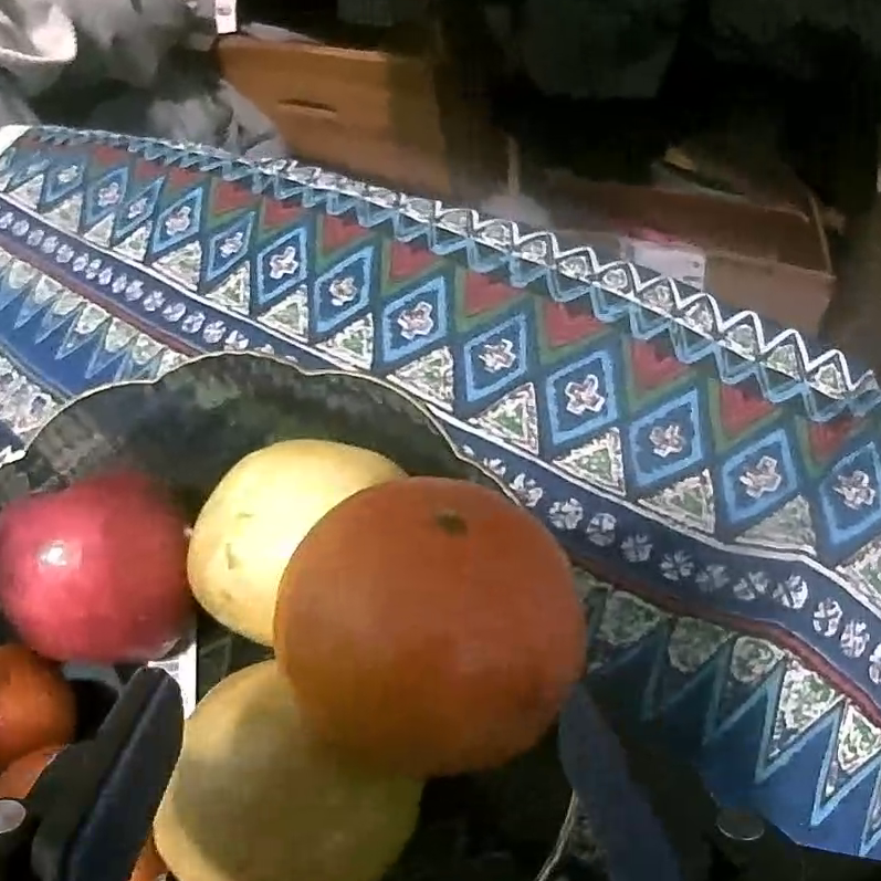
Query: Does the large orange located at (429, 628) measure less than 0.03m in width? (yes/no)
Result: no
Query: The small orange located at (11, 698) doesn't move. Which way, right or left, does the patterned cloth located at (878, 643) need to travel in the image to reach it?
Result: left
Query: If the robot picked up the red apple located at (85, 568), which horizontal direction would it need to carry it to reach the large orange located at (429, 628)?
Result: right
Query: Answer farther or closer: relative to the camera, which way must the large orange located at (429, 628) move to reach the small orange located at (11, 698)?
Result: farther
Query: If the red apple were pushed to the large orange located at (429, 628), would it move closer to the viewer or farther from the viewer?
Result: closer
